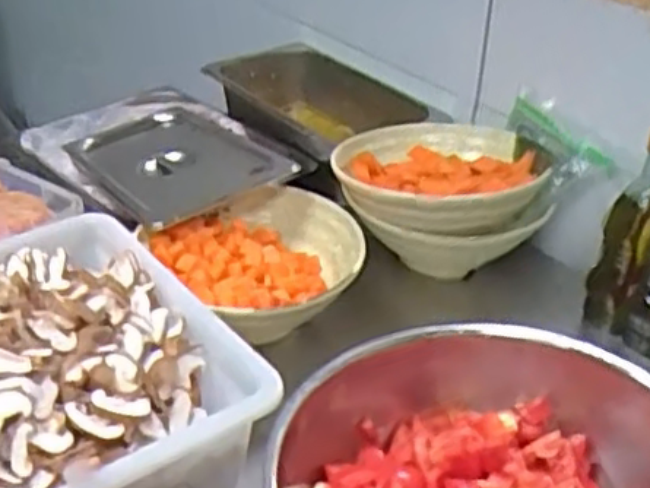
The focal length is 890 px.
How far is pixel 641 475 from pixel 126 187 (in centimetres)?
66.1

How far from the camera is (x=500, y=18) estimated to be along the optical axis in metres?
1.055

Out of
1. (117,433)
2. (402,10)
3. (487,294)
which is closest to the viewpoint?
(117,433)

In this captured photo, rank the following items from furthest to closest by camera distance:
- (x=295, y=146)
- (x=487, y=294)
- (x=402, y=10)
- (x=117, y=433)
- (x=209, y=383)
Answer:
(x=402, y=10), (x=295, y=146), (x=487, y=294), (x=209, y=383), (x=117, y=433)

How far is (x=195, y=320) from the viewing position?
75.5 cm

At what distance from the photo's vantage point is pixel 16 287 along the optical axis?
0.762m

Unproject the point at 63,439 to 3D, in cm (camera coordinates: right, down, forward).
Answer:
(-18.5, 13.8, 62.2)

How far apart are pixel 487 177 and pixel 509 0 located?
0.689 feet

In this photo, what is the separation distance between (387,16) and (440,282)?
61.1 cm

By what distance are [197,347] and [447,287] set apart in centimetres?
36.7

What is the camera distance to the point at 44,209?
3.194 ft

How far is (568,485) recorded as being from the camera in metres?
0.648

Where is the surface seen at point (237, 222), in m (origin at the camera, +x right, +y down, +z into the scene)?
(-0.095, -0.023, 0.962)

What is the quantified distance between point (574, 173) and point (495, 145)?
0.334 feet

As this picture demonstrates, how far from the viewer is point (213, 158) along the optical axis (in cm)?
105.6

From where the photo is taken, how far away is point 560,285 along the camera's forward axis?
101.1 cm

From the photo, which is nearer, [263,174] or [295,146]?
[263,174]

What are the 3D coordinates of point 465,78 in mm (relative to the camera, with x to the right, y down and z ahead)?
(218, -260, 1413)

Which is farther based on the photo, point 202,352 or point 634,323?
point 634,323

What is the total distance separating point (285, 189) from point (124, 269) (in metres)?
0.237

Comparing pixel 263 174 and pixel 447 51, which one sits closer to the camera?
pixel 263 174

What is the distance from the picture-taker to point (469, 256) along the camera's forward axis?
0.946 metres

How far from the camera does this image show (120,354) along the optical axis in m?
0.687
